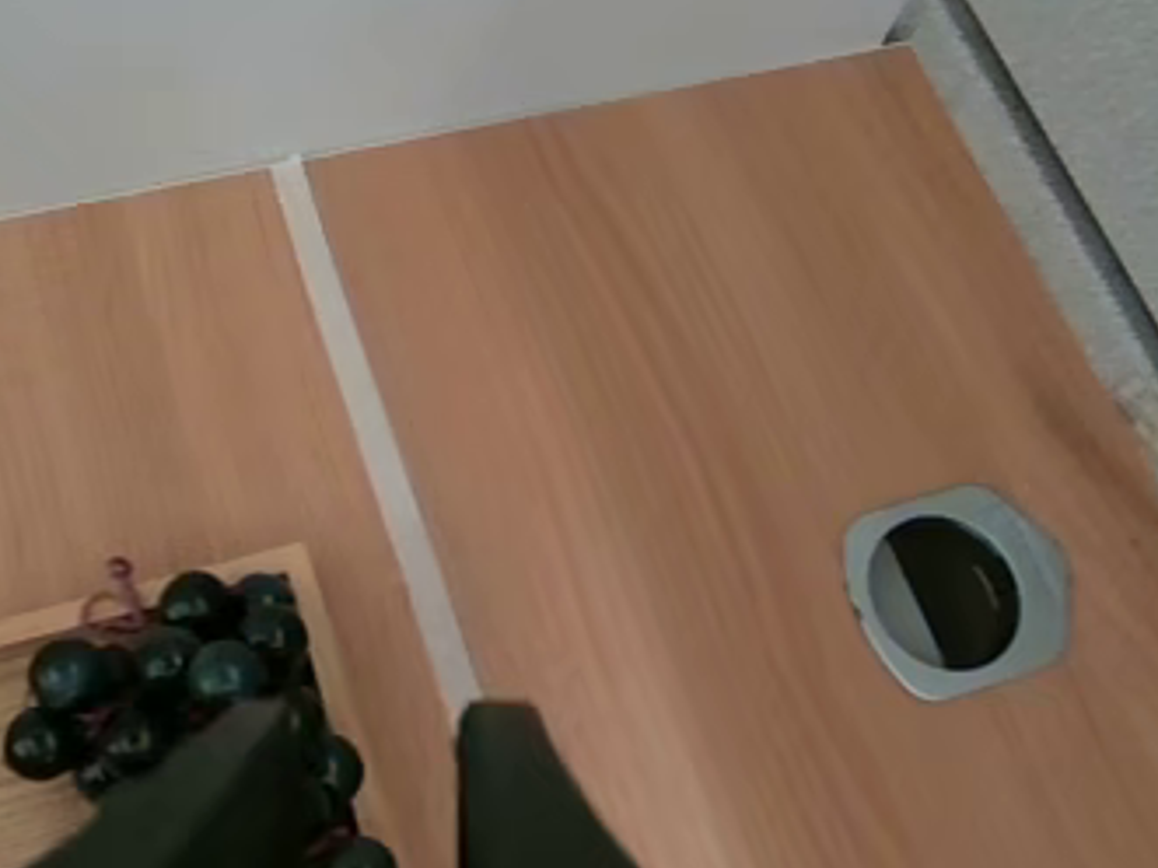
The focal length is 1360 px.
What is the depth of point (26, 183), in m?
0.47
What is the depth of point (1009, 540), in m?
0.49
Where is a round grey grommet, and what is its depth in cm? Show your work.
Location: (956, 582)
Opposite edges: (929, 493), (992, 683)
Apparent size = sqrt((992 - 929)^2 + (683 - 493)^2) = 200 px
True size: about 6.9 cm
Depth = focal length * true size / apparent size = 1360 * 6.9 / 200 = 46.9 cm
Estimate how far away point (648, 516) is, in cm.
47.0
